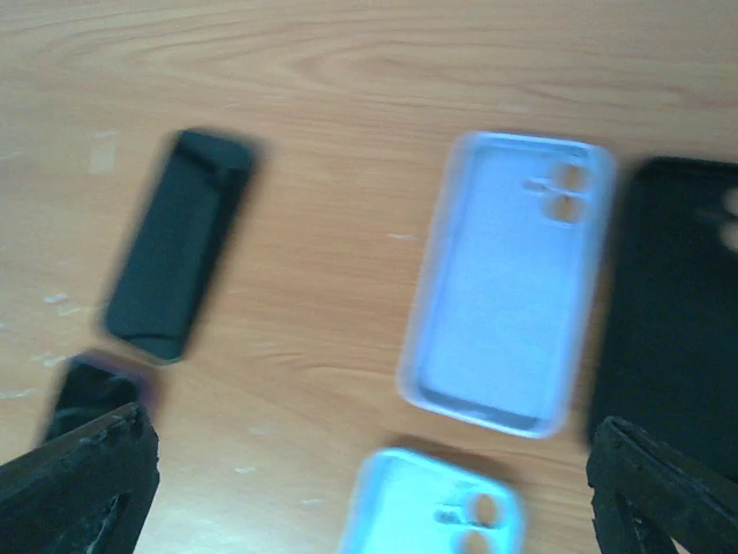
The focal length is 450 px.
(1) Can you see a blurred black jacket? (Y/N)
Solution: N
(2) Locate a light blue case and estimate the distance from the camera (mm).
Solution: x=431, y=508, 224 mm
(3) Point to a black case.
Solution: x=676, y=311
